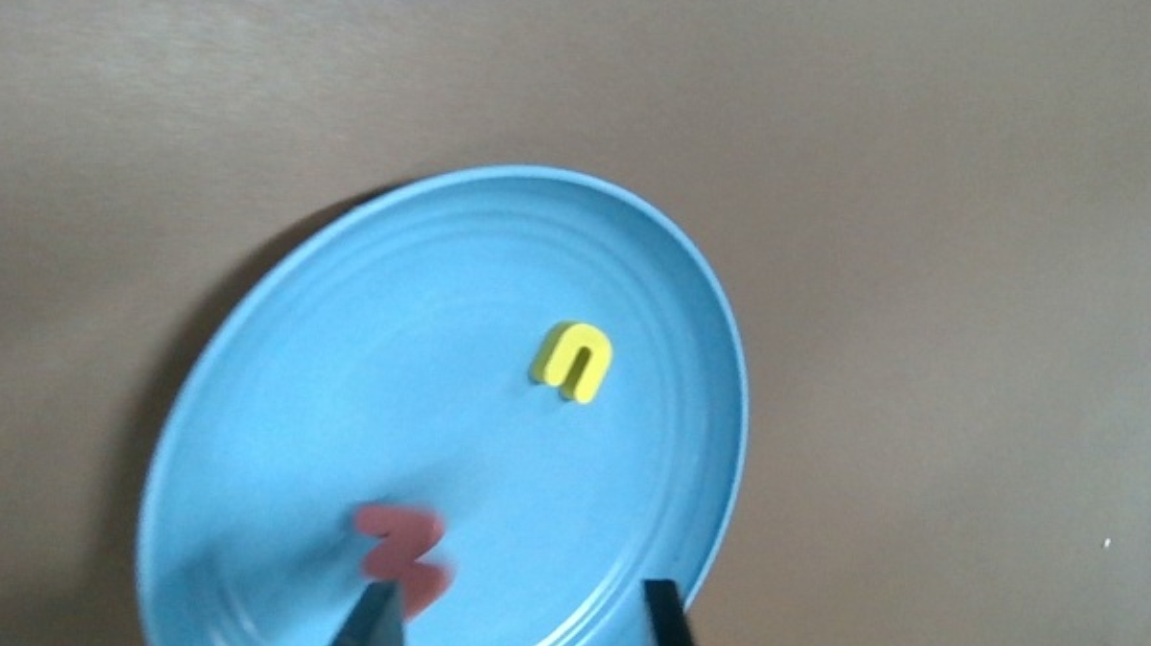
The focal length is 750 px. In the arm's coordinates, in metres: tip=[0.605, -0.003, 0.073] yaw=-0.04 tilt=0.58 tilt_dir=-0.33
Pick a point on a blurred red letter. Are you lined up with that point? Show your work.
Blurred red letter: pixel (399, 551)
Where the gripper would land: (403, 486)
Gap right in the image ≈ -0.005 m
Gap up in the image ≈ -0.015 m
Image right, in the arm's axes = (cos(yaw), sin(yaw)) = (cos(-0.04), sin(-0.04)) = (0.999, -0.040)
Image up, in the arm's axes = (-sin(yaw), cos(yaw)) = (0.040, 0.999)
Move = gap right × image right + gap up × image up = -0.005 × (0.999, -0.040) + (-0.015) × (0.040, 0.999) = (-0.006, -0.015) m
Goal = tip + move = (0.605, -0.003) + (-0.006, -0.015) = (0.599, -0.018) m
Distance to move = √((-0.006)² + (-0.015)²) = 0.016 m
Lined up (within 0.02 m)? 0.016 < 0.02, so yes
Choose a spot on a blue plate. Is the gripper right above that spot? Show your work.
Blue plate: pixel (282, 457)
Where the gripper would land: (403, 486)
Gap right in the image ≈ -0.033 m
Gap up in the image ≈ 0.019 m
Image right, in the arm's axes = (cos(yaw), sin(yaw)) = (cos(-0.04), sin(-0.04)) = (0.999, -0.040)
Image up, in the arm's axes = (-sin(yaw), cos(yaw)) = (0.040, 0.999)
Move = gap right × image right + gap up × image up = -0.033 × (0.999, -0.040) + 0.019 × (0.040, 0.999) = (-0.032, 0.020) m
Goal = tip + move = (0.605, -0.003) + (-0.032, 0.020) = (0.573, 0.017) m
Distance to move = √((-0.032)² + 0.020²) = 0.038 m
Lined up (within 0.02 m)? 0.038 ≥ 0.02, so no
